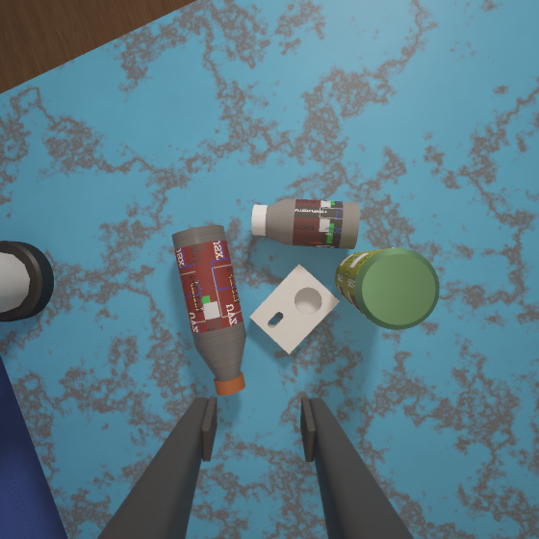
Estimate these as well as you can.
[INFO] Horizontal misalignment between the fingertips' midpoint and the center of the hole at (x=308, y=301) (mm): 19
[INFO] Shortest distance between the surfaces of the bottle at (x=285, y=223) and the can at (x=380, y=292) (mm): 4
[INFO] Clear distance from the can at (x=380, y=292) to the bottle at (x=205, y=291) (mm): 98
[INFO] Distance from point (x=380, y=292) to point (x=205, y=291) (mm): 161
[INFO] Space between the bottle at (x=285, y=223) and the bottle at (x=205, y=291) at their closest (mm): 27
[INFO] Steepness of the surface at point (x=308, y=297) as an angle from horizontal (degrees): 0
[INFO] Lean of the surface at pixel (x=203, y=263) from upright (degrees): 76
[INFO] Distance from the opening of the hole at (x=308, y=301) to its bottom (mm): 14
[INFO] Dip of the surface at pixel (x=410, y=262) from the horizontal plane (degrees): 1
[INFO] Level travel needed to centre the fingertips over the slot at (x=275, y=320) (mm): 22
